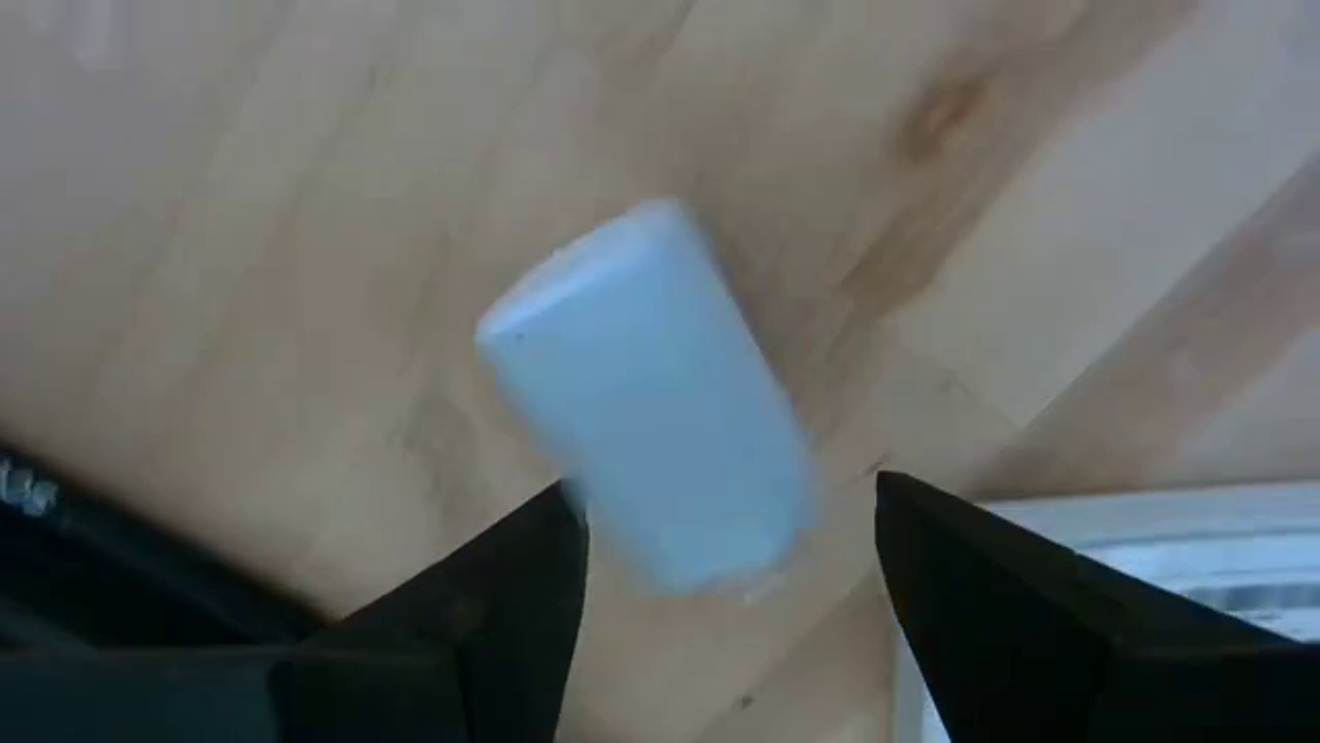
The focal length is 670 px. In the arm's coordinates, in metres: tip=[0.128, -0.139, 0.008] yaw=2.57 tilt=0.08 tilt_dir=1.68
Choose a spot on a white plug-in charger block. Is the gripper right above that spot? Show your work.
White plug-in charger block: at (615, 341)
Where the gripper would land: (712, 433)
Gap right in the picture ≈ -0.017 m
Gap up in the picture ≈ 0.027 m
Picture right, in the arm's axes = (cos(yaw), sin(yaw)) = (cos(2.57), sin(2.57)) = (-0.841, 0.541)
Picture up, in the arm's axes = (-sin(yaw), cos(yaw)) = (-0.541, -0.841)
Move = gap right * picture right + gap up * picture up = -0.017 * (-0.841, 0.541) + 0.027 * (-0.541, -0.841) = (0.000, -0.032) m
Target = tip + move = (0.128, -0.139) + (0.000, -0.032) = (0.128, -0.171) m
Length of the move = sqrt(0.000^2 + (-0.032)^2) = 0.032 m
Lined up (within 0.02 m)? 0.032 >= 0.02, so no
